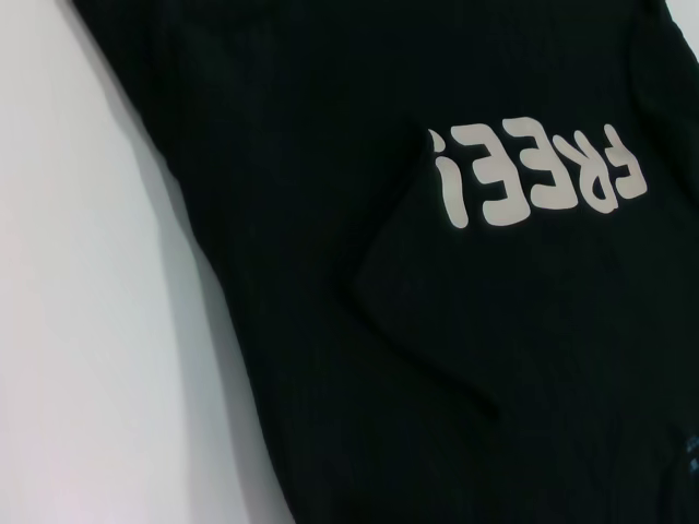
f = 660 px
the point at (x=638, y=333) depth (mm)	334
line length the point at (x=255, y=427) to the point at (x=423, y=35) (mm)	215
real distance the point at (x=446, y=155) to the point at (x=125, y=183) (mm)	150
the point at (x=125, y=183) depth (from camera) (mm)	217
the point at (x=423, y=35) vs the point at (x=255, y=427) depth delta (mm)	120
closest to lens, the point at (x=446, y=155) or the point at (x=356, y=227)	point at (x=356, y=227)
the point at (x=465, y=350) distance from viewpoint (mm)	262
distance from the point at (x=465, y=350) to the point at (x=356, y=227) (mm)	65
